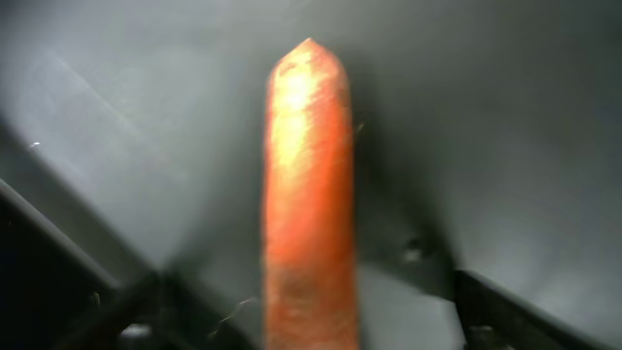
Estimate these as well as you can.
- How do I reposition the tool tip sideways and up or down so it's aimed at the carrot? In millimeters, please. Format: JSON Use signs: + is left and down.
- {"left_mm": -4, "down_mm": -37}
